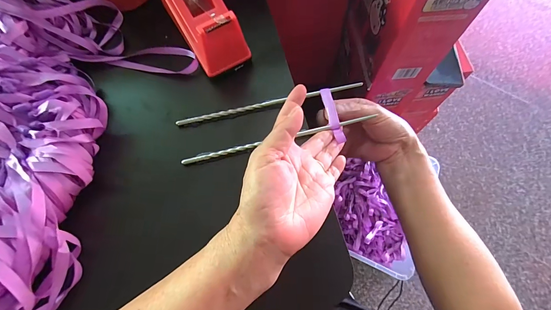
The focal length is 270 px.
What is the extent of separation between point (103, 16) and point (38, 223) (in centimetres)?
32.8

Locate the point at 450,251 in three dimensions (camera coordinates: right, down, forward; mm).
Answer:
(194, 106, 298)

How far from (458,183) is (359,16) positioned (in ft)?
2.79

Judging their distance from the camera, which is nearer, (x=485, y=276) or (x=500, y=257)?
(x=485, y=276)

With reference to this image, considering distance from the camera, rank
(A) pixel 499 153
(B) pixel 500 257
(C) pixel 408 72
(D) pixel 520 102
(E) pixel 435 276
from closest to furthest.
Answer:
(E) pixel 435 276 → (C) pixel 408 72 → (B) pixel 500 257 → (A) pixel 499 153 → (D) pixel 520 102

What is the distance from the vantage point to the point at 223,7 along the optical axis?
319 millimetres

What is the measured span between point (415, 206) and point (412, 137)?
8.3cm

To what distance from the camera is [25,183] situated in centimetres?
25.3

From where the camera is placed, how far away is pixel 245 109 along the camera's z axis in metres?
0.32

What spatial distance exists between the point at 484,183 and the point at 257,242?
120.5 cm

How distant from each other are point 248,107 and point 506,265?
3.699ft

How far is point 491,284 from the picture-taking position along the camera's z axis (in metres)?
0.28

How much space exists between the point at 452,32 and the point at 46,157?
0.54 m

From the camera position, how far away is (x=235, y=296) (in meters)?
0.20

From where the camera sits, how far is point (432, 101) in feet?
2.16

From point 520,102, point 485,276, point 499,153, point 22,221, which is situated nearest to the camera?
point 22,221

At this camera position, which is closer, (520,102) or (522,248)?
(522,248)

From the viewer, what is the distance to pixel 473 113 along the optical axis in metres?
1.20

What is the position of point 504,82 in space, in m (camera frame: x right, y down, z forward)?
(1.078, -0.340, 1.271)

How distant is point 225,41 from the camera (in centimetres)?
30.7

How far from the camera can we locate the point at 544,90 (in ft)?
4.15

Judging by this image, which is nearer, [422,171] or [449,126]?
[422,171]

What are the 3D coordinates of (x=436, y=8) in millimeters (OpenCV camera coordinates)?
(215, -195, 361)
